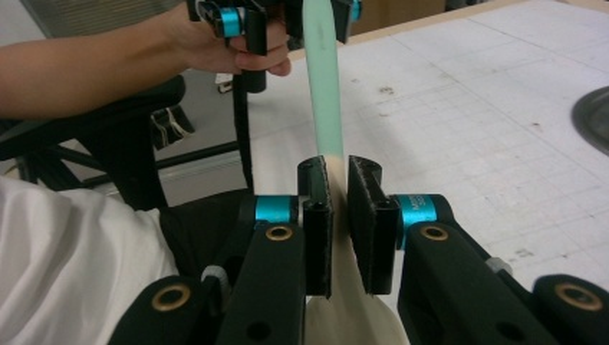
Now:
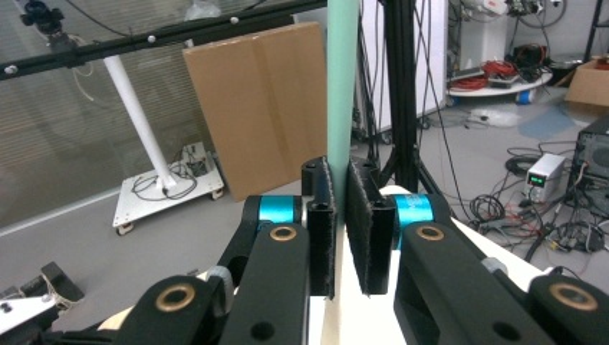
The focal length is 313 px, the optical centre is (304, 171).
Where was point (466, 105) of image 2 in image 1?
out of view
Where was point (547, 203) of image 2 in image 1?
out of view
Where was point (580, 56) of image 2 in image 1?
out of view
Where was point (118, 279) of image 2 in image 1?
[222, 123]
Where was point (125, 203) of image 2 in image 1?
hidden
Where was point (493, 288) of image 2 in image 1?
on the gripper
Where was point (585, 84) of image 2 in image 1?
out of view
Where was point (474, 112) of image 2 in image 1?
out of view
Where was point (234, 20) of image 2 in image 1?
out of view
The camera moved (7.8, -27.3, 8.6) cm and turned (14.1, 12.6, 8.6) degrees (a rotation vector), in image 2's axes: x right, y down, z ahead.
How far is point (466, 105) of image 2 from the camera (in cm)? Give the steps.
In image 1: out of view, so can't triangulate
Estimated depth ≈ 273.4 cm
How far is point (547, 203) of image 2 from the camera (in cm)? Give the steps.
In image 1: out of view, so can't triangulate
Estimated depth ≈ 145.9 cm
